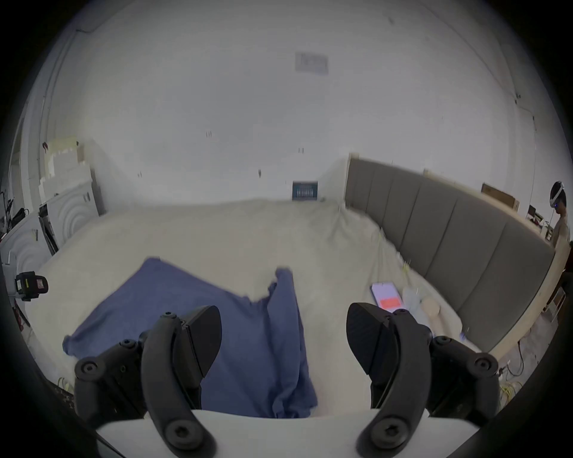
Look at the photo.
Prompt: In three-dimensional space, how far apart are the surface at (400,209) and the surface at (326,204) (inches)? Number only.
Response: 20.4

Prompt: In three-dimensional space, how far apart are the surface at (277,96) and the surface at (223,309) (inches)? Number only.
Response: 45.5

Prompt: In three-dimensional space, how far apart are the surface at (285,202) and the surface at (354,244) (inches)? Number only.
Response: 23.0

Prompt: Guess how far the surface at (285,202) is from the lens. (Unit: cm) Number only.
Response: 107.1

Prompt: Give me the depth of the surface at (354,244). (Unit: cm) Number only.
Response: 59.8

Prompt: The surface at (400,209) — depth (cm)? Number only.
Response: 54.6

